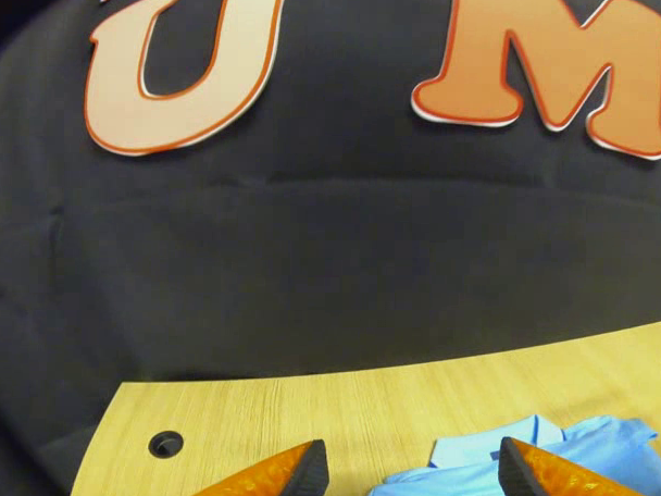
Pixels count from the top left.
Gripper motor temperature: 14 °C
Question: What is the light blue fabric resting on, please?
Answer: On the wooden table.

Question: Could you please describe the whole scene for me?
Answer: A light wooden tabletop with a round dark hole in it stands in front of a black cloth backdrop, which carries large orange and pale letters. A piece of light blue fabric lies on the table. The gripper's two fingers, orange and dark grey, show at the bottom edge.

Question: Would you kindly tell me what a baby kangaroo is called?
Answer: A joey.

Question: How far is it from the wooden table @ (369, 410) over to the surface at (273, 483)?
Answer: 35.6 cm

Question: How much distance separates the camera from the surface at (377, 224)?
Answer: 38.8 cm

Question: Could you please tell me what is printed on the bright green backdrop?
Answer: The backdrop is black, with large letters.

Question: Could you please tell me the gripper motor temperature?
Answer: The gripper motor temperature is 14 °C.

